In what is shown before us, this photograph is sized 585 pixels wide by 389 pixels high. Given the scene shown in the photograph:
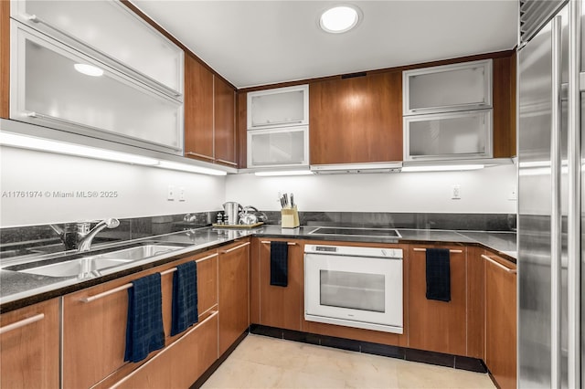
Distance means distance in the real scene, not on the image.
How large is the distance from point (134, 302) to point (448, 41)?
101 inches

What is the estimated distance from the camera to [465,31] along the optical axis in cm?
194

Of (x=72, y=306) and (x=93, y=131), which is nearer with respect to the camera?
(x=72, y=306)

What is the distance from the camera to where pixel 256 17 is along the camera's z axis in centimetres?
179

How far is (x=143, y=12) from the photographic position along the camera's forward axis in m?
1.73

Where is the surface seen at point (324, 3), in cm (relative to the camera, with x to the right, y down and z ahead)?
(19, -112, 167)

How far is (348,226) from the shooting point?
9.27 feet

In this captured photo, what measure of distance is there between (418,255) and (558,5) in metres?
1.67

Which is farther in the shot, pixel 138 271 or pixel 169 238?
pixel 169 238

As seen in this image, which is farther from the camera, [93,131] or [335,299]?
[335,299]

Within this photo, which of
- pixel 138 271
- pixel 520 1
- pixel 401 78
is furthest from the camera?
pixel 401 78

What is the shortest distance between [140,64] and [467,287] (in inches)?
102

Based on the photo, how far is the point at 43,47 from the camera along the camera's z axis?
1.22 m

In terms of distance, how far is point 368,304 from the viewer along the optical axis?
7.14ft

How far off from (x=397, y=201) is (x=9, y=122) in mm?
2664

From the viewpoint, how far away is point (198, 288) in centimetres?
177

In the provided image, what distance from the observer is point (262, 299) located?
2463mm

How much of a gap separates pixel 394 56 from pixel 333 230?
1.57 m

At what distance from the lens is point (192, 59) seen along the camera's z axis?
2193mm

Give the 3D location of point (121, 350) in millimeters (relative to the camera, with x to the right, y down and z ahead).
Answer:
(-754, 686, 1252)

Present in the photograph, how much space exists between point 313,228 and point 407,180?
997 millimetres

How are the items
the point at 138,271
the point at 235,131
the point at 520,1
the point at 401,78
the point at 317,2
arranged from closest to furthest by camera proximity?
1. the point at 520,1
2. the point at 138,271
3. the point at 317,2
4. the point at 401,78
5. the point at 235,131

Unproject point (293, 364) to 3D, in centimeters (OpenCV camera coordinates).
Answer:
(1, 125, 208)
